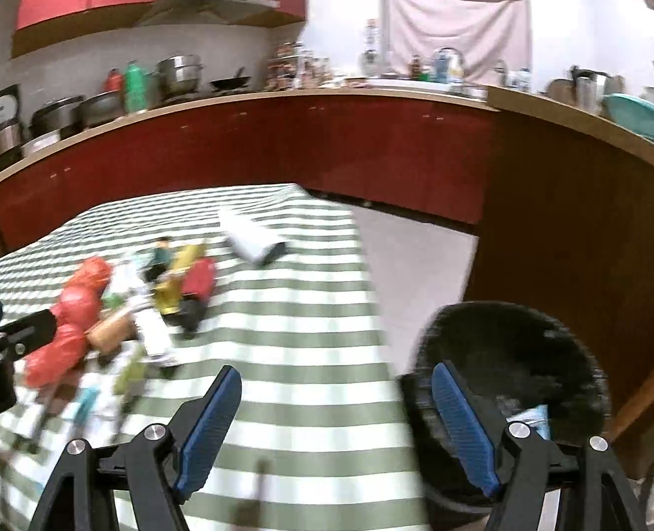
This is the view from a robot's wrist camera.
Operator: What's the z-distance of the bin near (520,344) from the camera?
Robot: 30.2 centimetres
Operator: Estimate the distance from the camera to point (107,437).
Robot: 11.9 centimetres
Operator: For this image, is the camera closer to point (349,164) or not, when compared with point (136,85)? Return a boolean.
Robot: false
Operator: does the camera sit more than 70 centimetres from point (201,47)
Return a boolean.
Robot: true
Operator: Is point (487,375) at less than 20 centimetres from the camera? Return a boolean.
Robot: false
Operator: From where this photo was taken, how far away is point (213,317)?
Robot: 21.3 centimetres
Operator: In the actual world, point (201,47) is how far from the bin near (520,344)?
Robot: 239.9 centimetres
Operator: how far between point (201,155) and point (213,317)
Robot: 154.8 centimetres
